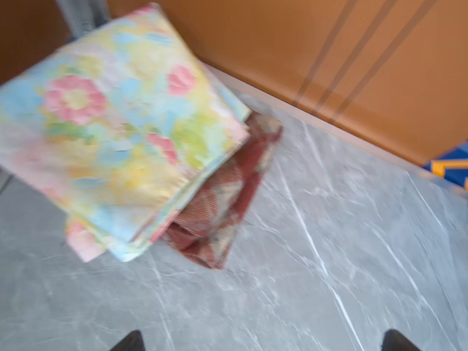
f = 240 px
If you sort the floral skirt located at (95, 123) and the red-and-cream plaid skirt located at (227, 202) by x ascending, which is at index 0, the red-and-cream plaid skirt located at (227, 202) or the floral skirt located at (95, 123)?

the floral skirt

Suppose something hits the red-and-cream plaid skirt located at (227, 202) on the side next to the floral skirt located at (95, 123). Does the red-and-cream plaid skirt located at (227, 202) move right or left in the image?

right

